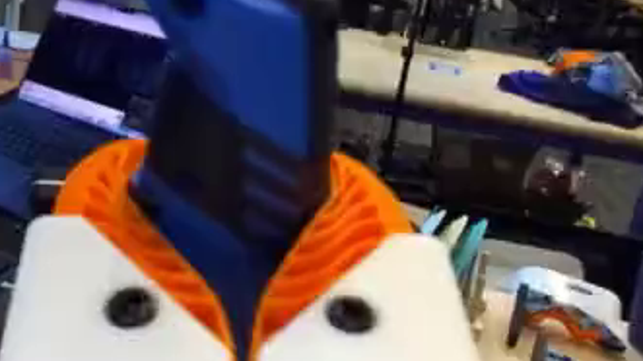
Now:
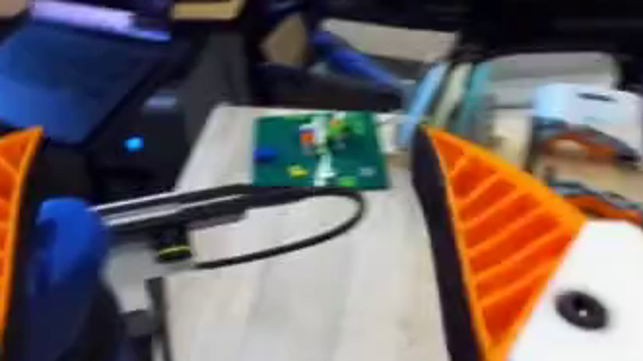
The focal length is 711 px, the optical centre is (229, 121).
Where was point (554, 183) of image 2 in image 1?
[542, 353]
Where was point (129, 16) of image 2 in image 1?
[118, 115]
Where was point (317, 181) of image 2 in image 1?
hidden
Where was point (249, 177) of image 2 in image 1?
hidden
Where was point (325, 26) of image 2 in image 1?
hidden
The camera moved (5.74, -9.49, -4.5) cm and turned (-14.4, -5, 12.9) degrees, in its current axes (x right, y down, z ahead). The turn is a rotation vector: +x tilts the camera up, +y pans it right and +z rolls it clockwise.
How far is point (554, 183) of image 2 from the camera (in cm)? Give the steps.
Same point in image 1: (542, 353)
Lens distortion: small
Corrected for the turn = (542, 353) rotated by (14.4, 5, -12.9) degrees = (631, 92)
Disparity in y = 92 - 183 = -91 px
Pixels from centre = 92 - 121 = -29 px
Depth = (focal length × move down - pixels from centre × move ahead) / disparity = (711 × (-9.49) - (-29) × (-4.5)) / (-91) = (-6747.39 - 130.5) / (-91) = -6877.89 / (-91) = 75.6 cm
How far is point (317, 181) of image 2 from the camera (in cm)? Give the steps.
Same point in image 1: hidden, so can't triangulate
Depth ≈ 82.9 cm
